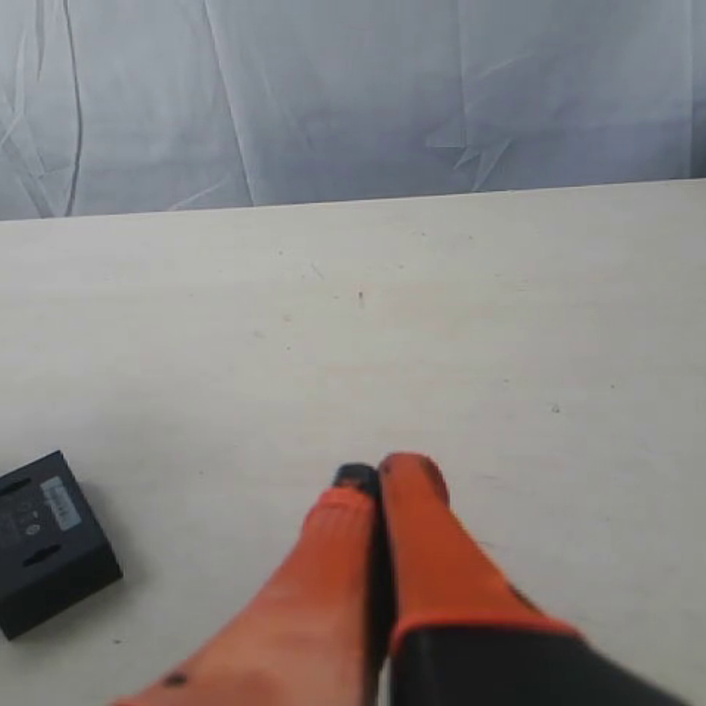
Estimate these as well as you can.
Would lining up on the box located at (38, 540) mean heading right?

No.

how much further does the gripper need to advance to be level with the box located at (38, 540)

Around 17.9 cm.

